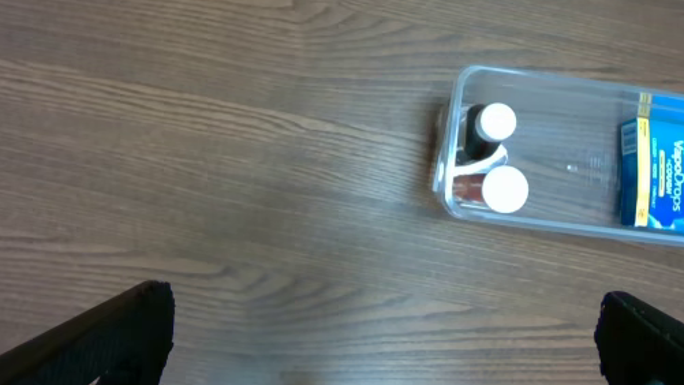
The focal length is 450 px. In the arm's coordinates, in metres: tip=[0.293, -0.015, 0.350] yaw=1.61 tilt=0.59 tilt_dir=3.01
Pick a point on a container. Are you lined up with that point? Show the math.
Container: at (563, 149)
Where the gripper would land: (342, 226)
Gap right in the picture ~ 0.237 m
Gap up in the picture ~ 0.084 m
Picture right, in the arm's axes = (cos(yaw), sin(yaw)) = (cos(1.61), sin(1.61)) = (-0.039, 0.999)
Picture up, in the arm's axes = (-sin(yaw), cos(yaw)) = (-0.999, -0.039)
Move = gap right * picture right + gap up * picture up = 0.237 * (-0.039, 0.999) + 0.084 * (-0.999, -0.039) = (-0.093, 0.233) m
Goal = tip + move = (0.293, -0.015) + (-0.093, 0.233) = (0.200, 0.218) m
Distance to move = sqrt((-0.093)**2 + 0.233**2) = 0.251 m
Lined up (within 0.02 m)? 0.251 >= 0.02, so no
